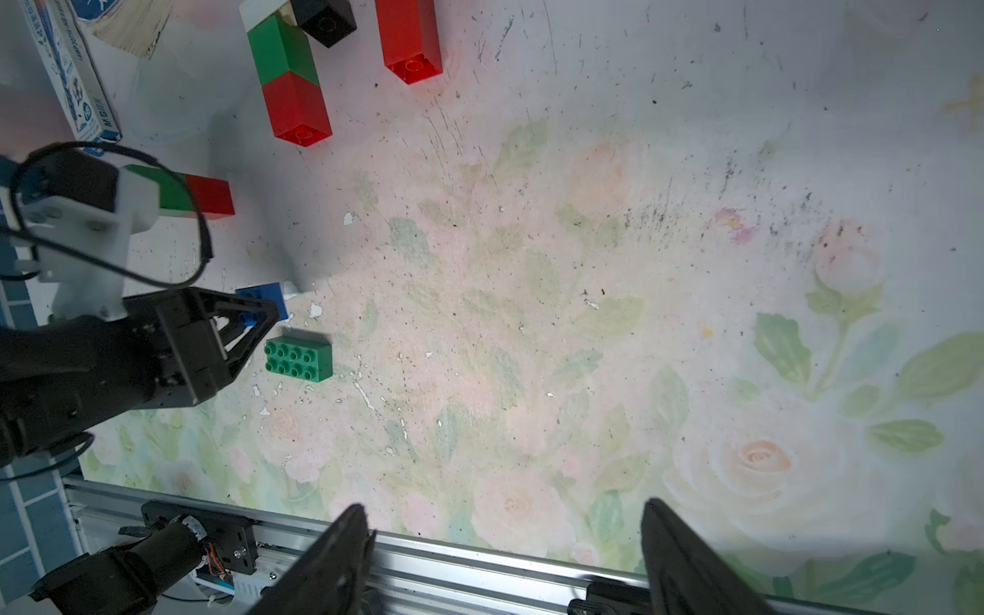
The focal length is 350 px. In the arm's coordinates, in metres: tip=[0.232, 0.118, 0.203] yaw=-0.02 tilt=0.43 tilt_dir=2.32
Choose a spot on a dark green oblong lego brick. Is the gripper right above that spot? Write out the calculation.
Dark green oblong lego brick: pixel (278, 41)
Where the gripper would land: (572, 346)
Gap right in the image ≈ -0.236 m
Gap up in the image ≈ 0.223 m
Image right, in the arm's axes = (cos(yaw), sin(yaw)) = (cos(-0.02), sin(-0.02)) = (1.000, -0.020)
Image up, in the arm's axes = (-sin(yaw), cos(yaw)) = (0.020, 1.000)
Move = gap right × image right + gap up × image up = -0.236 × (1.000, -0.020) + 0.223 × (0.020, 1.000) = (-0.232, 0.228) m
New position = tip + move = (0.232, 0.118) + (-0.232, 0.228) = (0.000, 0.346) m
Length of the move = √((-0.232)² + 0.228²) = 0.325 m
Lined up (within 0.02 m)? 0.325 ≥ 0.02, so no
